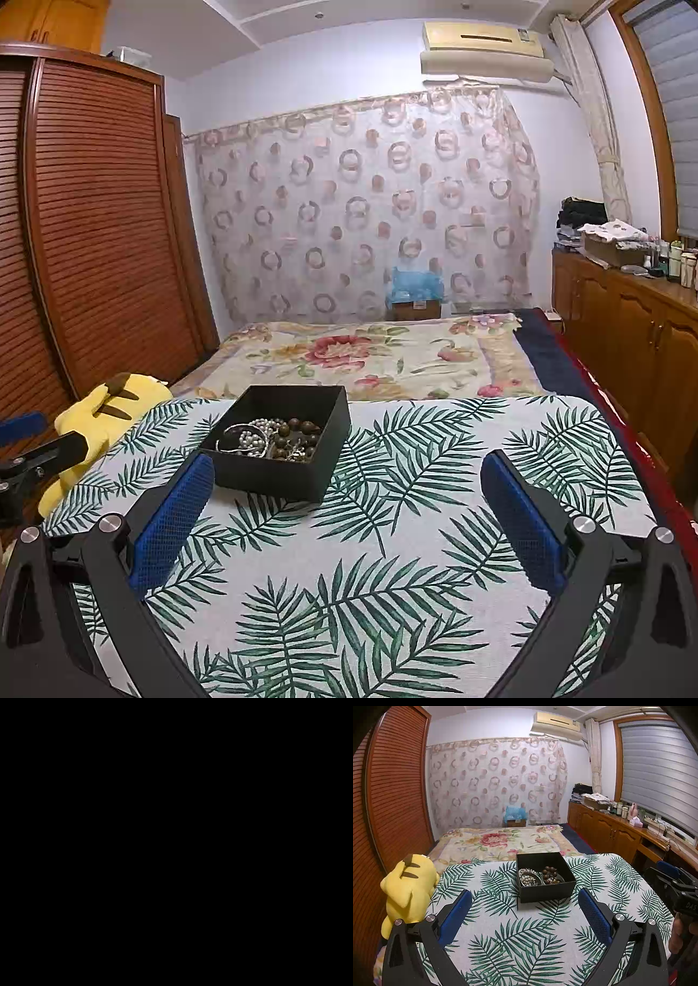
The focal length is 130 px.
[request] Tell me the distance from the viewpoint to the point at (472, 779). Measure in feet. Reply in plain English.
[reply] That's 5.6 feet.
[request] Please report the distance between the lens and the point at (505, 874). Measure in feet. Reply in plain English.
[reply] About 1.2 feet.
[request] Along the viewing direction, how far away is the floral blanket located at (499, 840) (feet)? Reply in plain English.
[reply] 4.0 feet, roughly.
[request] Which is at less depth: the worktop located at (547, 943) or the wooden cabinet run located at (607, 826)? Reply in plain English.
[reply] The worktop is the nearer one.
